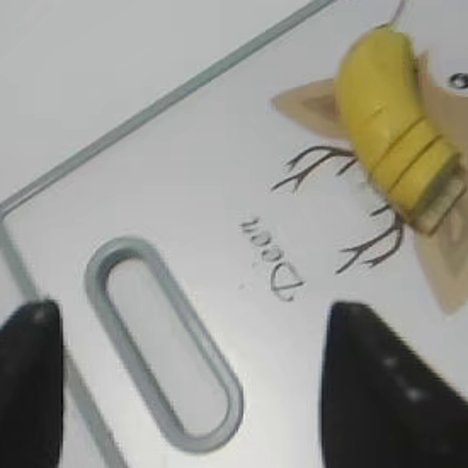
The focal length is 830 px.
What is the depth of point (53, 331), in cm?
12.0
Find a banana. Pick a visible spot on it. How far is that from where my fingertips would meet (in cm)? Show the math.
Where the fingertips would meet: pixel (192, 369), depth ≈ 12.0 cm
Banana: pixel (414, 167), depth ≈ 36.9 cm
Ahead = object depth - fingertip depth = 36.9 - 12.0 = 24.9 cm
Right of the fingertips ≈ 10.3 cm
Down from the fingertips ≈ -2.2 cm
Distance = √(ahead² + right² + down²) = √(24.9² + 10.3² + (-2.2)²) = 27.0 cm
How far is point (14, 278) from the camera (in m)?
0.414
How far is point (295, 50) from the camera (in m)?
0.444
